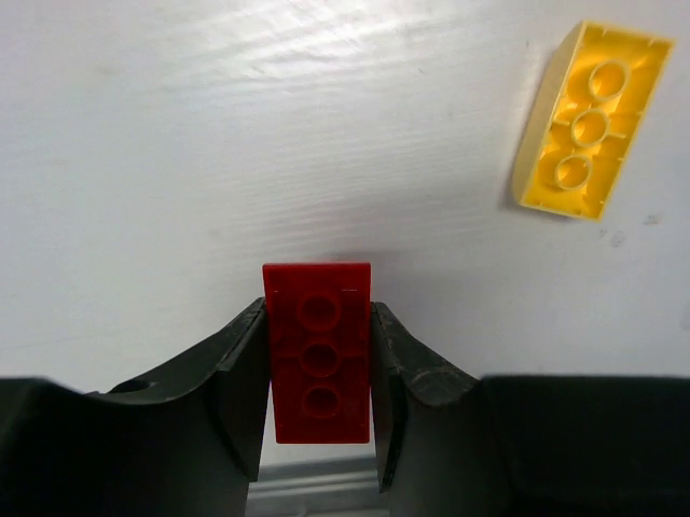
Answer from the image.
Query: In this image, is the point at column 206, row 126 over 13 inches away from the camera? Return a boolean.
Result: False
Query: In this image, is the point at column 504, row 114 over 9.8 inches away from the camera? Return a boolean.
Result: False
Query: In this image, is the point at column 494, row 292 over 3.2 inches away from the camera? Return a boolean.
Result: True
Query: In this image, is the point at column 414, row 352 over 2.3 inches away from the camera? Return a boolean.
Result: True
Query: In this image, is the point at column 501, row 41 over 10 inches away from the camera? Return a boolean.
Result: False
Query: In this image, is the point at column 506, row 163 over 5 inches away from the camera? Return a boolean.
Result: True
